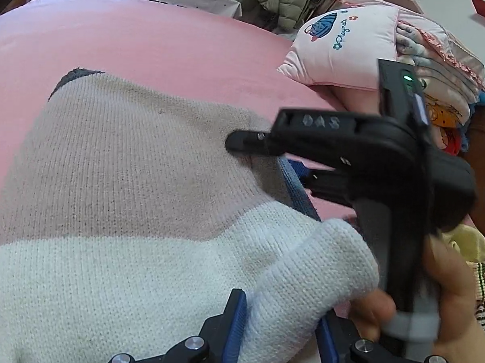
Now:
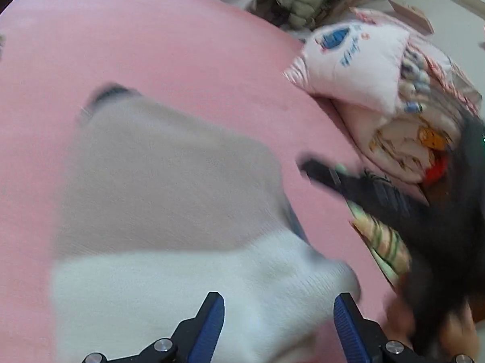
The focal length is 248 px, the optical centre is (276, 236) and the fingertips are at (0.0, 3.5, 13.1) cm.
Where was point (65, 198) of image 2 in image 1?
[13, 181]
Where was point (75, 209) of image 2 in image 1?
[20, 191]
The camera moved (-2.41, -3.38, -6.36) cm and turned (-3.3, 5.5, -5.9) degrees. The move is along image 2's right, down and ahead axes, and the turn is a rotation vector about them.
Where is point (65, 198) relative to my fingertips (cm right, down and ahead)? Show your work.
In image 1: (13, 181)
Lens distortion: too large to triangulate
Estimated depth ≈ 14.0 cm
Right of the camera ≈ -16.5 cm
Down from the camera ≈ -3.0 cm
From the fingertips = (right, down, depth) - fingertips = (-16.5, -3.0, 14.0) - (0.0, 3.5, 13.1) = (-16.5, -6.5, 0.9) cm
Would closing now pinch that exact spot? no
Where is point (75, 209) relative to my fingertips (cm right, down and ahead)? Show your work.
In image 1: (20, 191)
Lens distortion: too large to triangulate
Estimated depth ≈ 14.4 cm
Right of the camera ≈ -15.5 cm
Down from the camera ≈ -2.1 cm
From the fingertips = (right, down, depth) - fingertips = (-15.5, -2.1, 14.4) - (0.0, 3.5, 13.1) = (-15.5, -5.6, 1.3) cm
Would closing now pinch that exact spot? no
